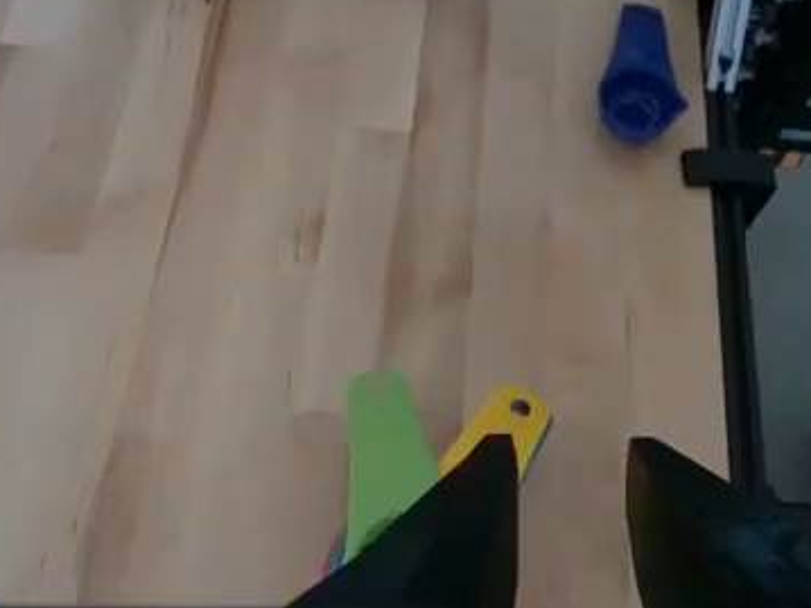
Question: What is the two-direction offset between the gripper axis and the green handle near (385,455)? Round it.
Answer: 7cm left / 10cm down

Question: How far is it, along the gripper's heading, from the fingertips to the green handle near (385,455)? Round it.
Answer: Approx. 20cm

